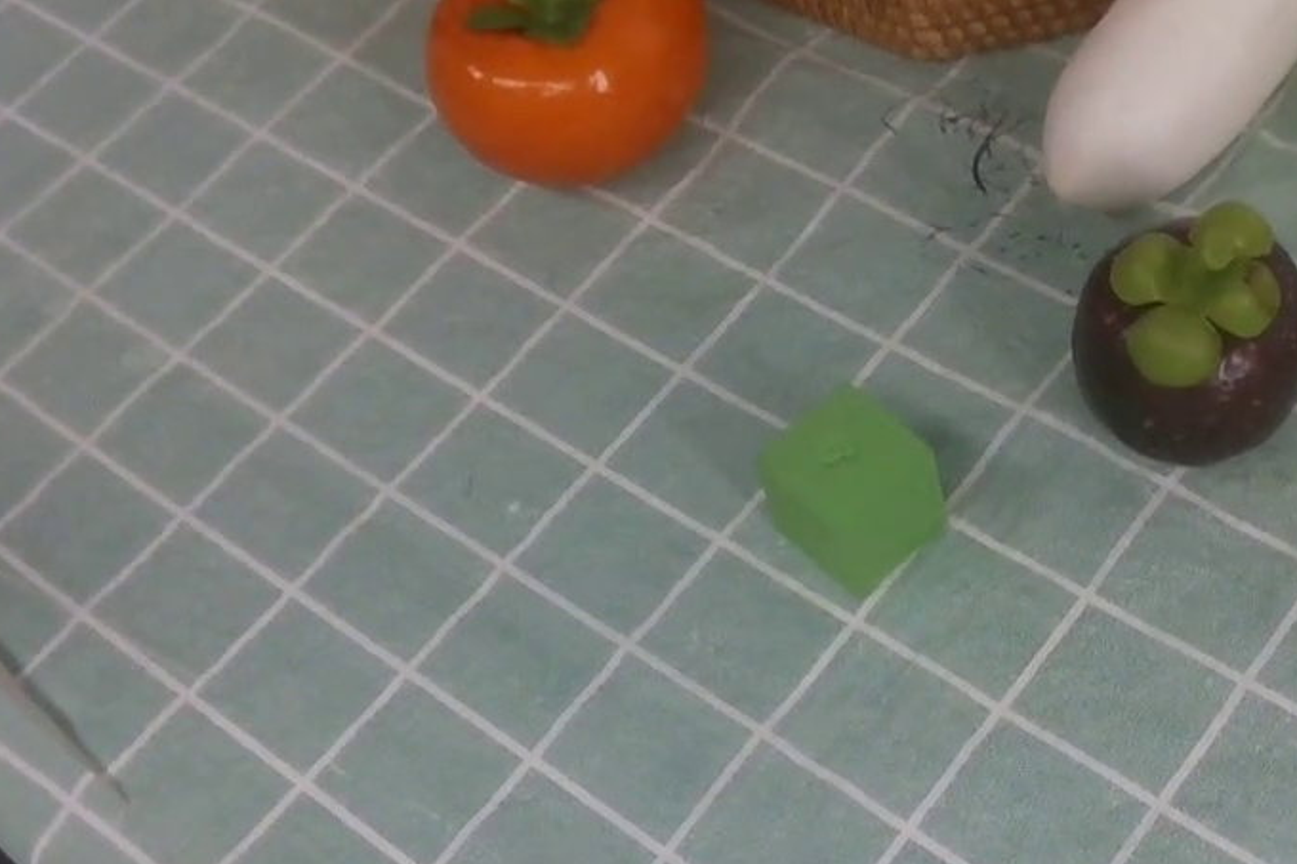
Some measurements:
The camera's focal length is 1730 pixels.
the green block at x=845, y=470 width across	45mm
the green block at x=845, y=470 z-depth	446mm
